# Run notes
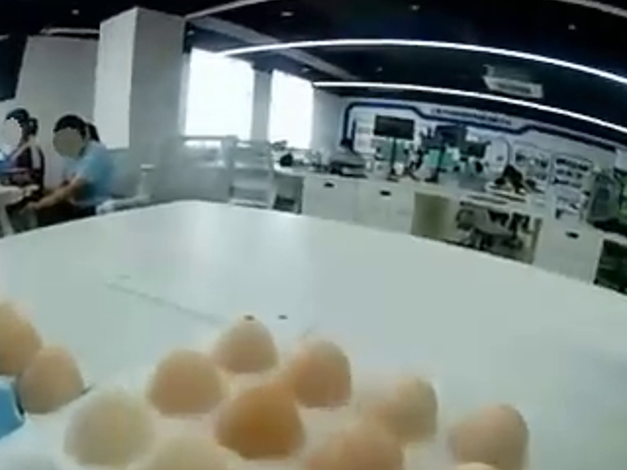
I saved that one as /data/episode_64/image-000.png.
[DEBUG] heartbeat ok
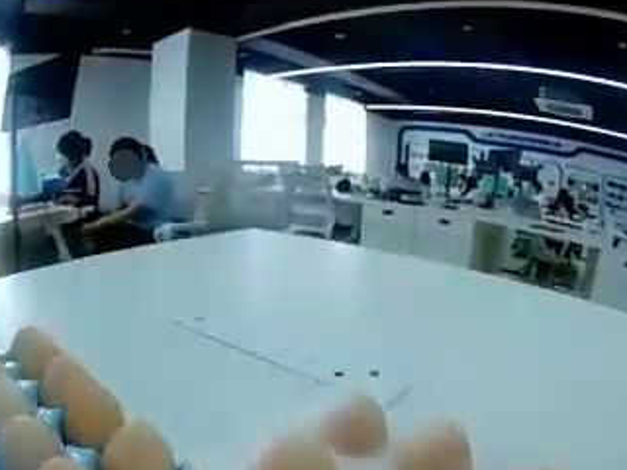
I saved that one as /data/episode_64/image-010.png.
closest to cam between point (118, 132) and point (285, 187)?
point (285, 187)
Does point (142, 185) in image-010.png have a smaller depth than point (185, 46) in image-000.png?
Yes.
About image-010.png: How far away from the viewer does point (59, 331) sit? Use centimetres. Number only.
41
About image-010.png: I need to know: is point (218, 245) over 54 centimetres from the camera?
Yes.
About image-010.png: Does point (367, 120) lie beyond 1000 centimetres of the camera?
No.
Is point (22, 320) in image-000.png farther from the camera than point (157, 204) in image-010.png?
No.
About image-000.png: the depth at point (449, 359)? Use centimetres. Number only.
35
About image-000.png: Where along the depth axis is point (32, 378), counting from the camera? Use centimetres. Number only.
18
